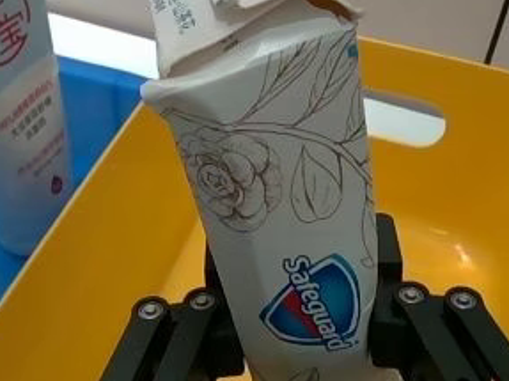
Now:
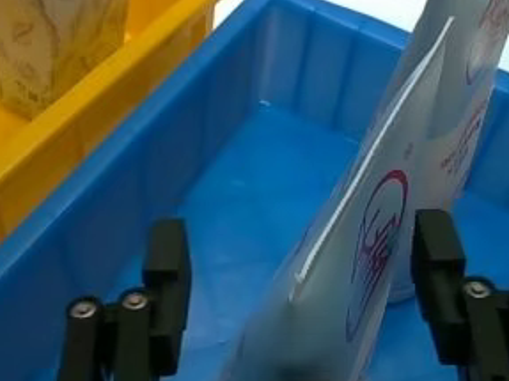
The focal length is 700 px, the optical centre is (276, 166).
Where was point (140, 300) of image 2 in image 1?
on the gripper
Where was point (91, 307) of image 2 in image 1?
on the gripper
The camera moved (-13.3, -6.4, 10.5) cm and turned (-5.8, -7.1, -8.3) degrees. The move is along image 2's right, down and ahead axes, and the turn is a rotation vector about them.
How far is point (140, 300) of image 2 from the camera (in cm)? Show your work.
Same point in image 1: it moves with the camera, so can't triangulate
Depth ≈ 15.2 cm
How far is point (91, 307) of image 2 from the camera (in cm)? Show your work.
Same point in image 1: it moves with the camera, so can't triangulate
Depth ≈ 15.0 cm
